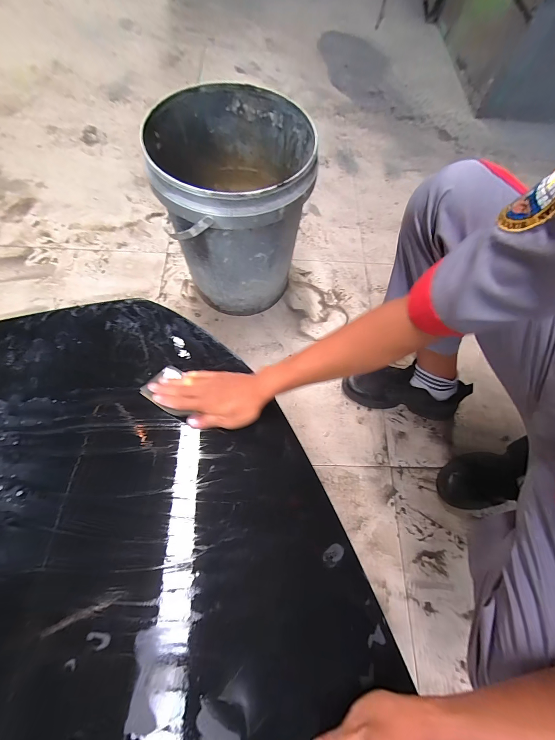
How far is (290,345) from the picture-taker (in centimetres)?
77.2

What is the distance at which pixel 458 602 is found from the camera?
56.8cm

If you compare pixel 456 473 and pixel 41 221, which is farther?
pixel 41 221

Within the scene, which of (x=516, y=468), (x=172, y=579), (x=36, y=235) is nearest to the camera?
(x=172, y=579)

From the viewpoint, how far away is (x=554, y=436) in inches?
15.68

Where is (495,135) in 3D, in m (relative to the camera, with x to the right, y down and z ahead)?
(0.883, -0.946, 1.195)

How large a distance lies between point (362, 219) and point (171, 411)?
0.911 metres

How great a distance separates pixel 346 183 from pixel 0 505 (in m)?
1.258

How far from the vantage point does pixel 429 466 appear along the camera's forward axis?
670mm

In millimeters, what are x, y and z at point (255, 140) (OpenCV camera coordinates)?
(-49, -504, 640)

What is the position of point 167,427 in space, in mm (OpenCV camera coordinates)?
(-164, 88, 415)

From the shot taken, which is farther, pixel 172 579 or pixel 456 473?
pixel 456 473

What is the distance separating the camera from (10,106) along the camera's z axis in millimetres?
1101

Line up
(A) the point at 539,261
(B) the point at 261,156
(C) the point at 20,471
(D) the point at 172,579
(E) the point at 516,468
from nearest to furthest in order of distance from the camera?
(A) the point at 539,261, (D) the point at 172,579, (C) the point at 20,471, (E) the point at 516,468, (B) the point at 261,156

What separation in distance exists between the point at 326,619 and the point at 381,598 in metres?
0.305

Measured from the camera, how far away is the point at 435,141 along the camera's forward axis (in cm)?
119.3

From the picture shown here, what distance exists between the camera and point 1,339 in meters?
0.482

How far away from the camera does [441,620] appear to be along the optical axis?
552 millimetres

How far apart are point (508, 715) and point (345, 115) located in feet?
5.530

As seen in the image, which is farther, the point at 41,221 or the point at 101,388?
the point at 41,221

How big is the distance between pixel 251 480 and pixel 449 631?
54.1 cm

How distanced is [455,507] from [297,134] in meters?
0.866

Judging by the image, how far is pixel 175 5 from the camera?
1.556m
